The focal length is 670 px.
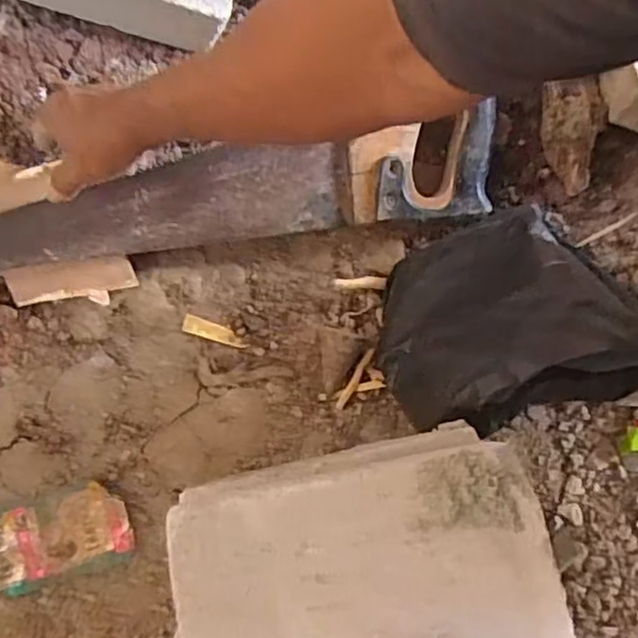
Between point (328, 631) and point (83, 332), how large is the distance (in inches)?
13.31

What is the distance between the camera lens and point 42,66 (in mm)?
548

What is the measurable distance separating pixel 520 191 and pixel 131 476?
426mm

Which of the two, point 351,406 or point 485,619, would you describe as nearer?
point 485,619

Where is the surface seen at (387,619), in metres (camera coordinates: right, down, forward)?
(0.035, 0.152, 0.348)

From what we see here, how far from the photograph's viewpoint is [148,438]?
0.574 metres

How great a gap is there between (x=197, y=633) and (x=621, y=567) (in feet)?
1.269

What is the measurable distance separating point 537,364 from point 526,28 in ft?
0.906

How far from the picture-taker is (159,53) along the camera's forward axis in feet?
1.969

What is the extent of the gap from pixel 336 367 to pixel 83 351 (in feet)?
0.715

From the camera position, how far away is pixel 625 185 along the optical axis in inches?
24.40

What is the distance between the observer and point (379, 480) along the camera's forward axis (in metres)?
0.361

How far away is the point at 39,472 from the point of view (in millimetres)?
573

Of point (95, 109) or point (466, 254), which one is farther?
point (466, 254)

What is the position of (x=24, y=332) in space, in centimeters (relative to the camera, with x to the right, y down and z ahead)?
(-25.1, 1.1, 57.0)

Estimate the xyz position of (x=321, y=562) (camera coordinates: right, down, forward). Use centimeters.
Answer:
(0.1, 12.6, 35.5)

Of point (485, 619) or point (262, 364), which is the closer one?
point (485, 619)

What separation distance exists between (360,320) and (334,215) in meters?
0.096

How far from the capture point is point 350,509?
359 mm

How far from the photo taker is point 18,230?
1.736ft

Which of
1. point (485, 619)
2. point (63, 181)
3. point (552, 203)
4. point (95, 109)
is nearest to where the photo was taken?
point (485, 619)

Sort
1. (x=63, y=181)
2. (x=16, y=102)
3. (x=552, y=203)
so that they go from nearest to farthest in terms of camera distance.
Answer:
(x=63, y=181)
(x=16, y=102)
(x=552, y=203)

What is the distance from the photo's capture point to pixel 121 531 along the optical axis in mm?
560
